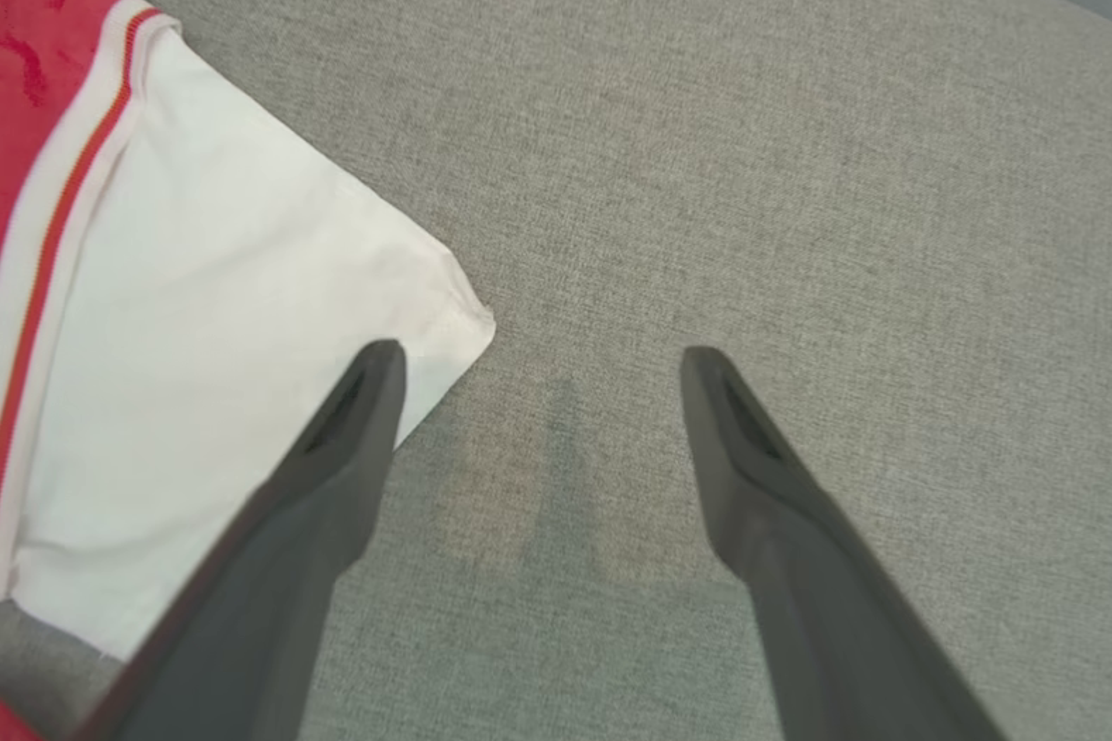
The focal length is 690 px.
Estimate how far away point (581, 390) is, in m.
0.195
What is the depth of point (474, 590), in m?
0.184
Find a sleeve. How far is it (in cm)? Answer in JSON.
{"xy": [255, 266], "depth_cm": 18.6}
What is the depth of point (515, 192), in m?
0.202
